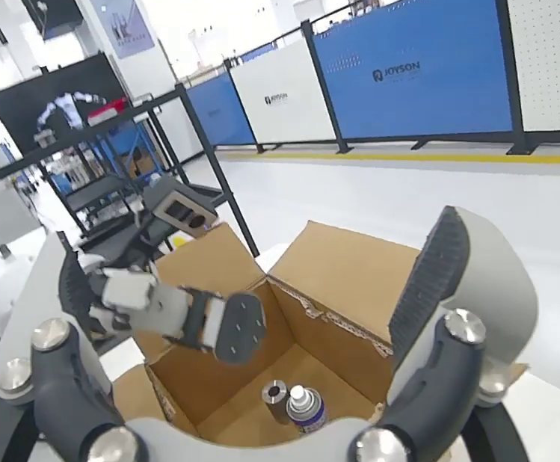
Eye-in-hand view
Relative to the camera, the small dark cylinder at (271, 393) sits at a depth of 53.9 centimeters.
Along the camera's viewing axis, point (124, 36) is 316.4 centimeters out.
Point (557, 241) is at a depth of 147.5 centimeters.
